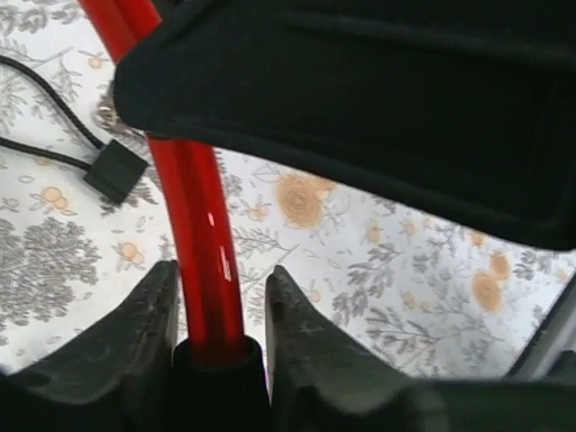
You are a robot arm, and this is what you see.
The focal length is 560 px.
- Check whether the surface at <404, 289> lies at a greater depth than the surface at <213, 92>. Return a boolean.
- True
- Checking: how far is the black collar at <220, 410> from my camera right now, in centimetres?
- 11.1 centimetres.
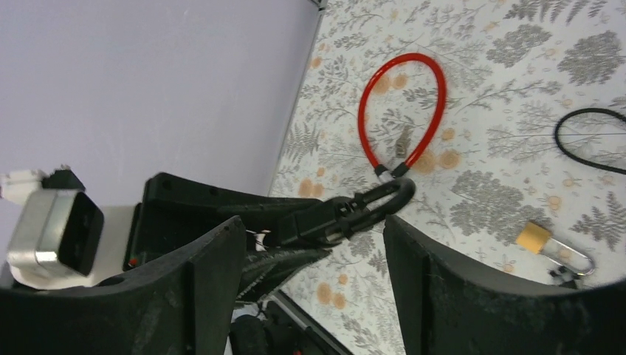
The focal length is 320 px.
- Check whether the surface at <551, 282> lies at a greater depth than the surface at <53, 282>. Return a boolean.
- True
- Checking: how far is the surface at <35, 130> from my camera right now, in centimetres?
- 55.9 centimetres.
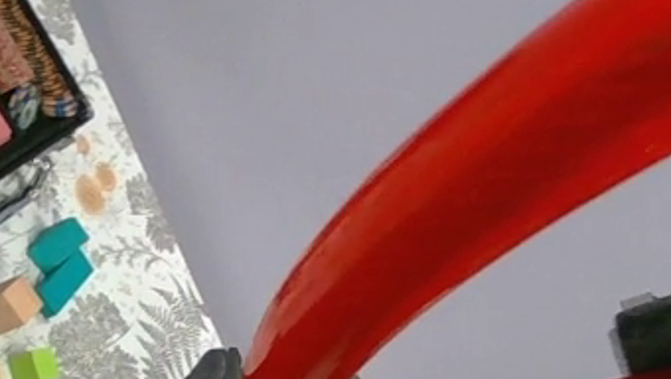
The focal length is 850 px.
- Check whether the surface at <316, 281> lies at a greater depth than the surface at <220, 303>. Return a boolean.
- False
- Checking: how far is the surface at <127, 162> from my camera right now, in centimetres?
- 87.7 centimetres.
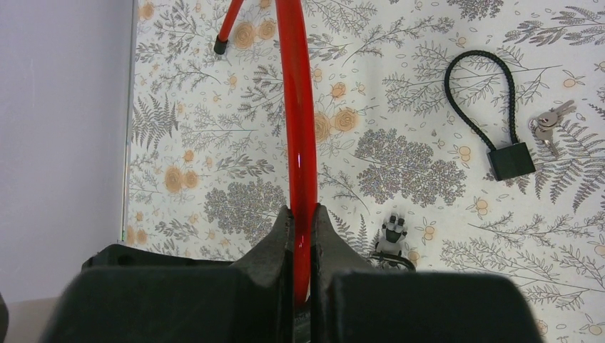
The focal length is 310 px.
- Check whether the surface at <113, 86> lies at a greater depth than the surface at <507, 32>. Return a boolean.
- True
- Checking: how far is the surface at <521, 93> from my camera right now, in centimetres?
- 30.8 centimetres.
